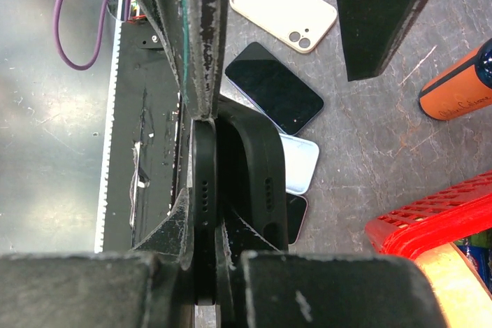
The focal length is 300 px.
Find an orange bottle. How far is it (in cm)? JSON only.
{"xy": [469, 87], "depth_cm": 29.0}
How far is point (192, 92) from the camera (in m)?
0.09
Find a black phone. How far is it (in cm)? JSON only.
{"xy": [279, 94], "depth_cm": 43.3}
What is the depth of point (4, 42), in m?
0.57
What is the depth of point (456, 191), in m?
0.32
